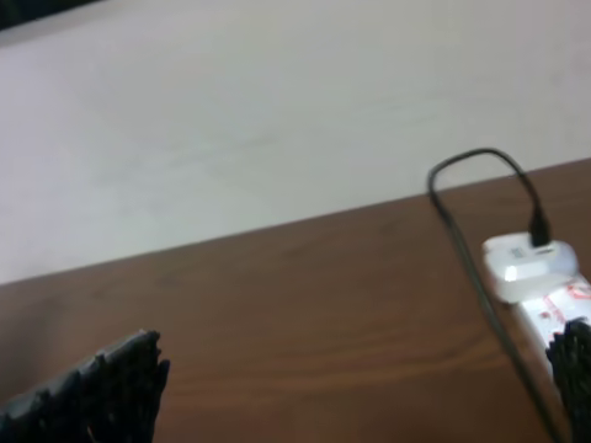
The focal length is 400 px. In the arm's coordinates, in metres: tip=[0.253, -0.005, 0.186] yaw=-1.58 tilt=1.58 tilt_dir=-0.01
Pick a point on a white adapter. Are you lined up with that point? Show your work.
White adapter: at (530, 270)
Spot straight below the gripper: below the image
Offset right in the image ≈ 0.118 m
Offset up in the image ≈ 0.210 m
Image right, in the arm's axes = (cos(yaw), sin(yaw)) = (cos(-1.58), sin(-1.58)) = (-0.009, -1.000)
Image up, in the arm's axes = (-sin(yaw), cos(yaw)) = (1.000, -0.009)
Move = offset right × image right + offset up × image up = 0.118 × (-0.009, -1.000) + 0.210 × (1.000, -0.009) = (0.209, -0.120) m
New position = tip + move = (0.253, -0.005) + (0.209, -0.120) = (0.462, -0.125) m
Distance to move = √(0.209² + (-0.120)²) = 0.241 m
Lined up (within 0.02 m)? 0.241 ≥ 0.02, so no
